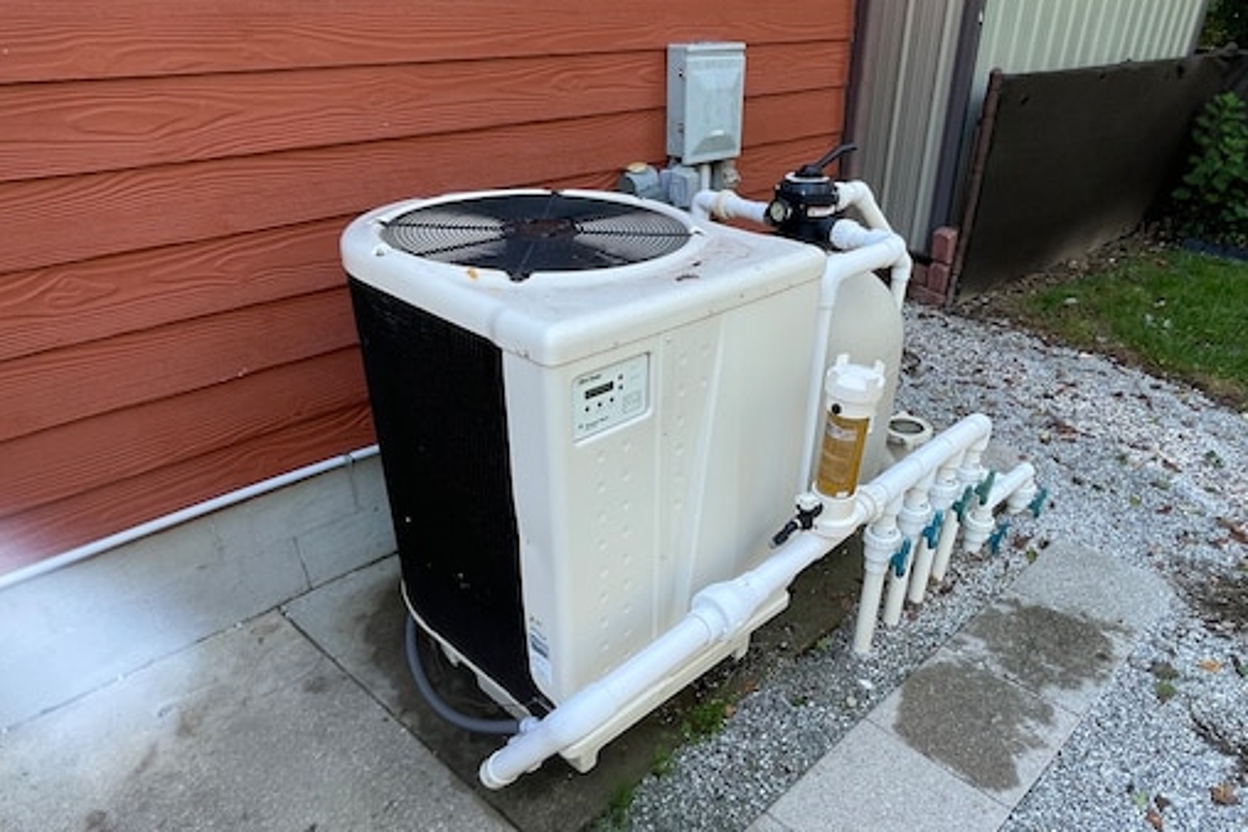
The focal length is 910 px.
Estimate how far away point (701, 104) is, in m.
2.789
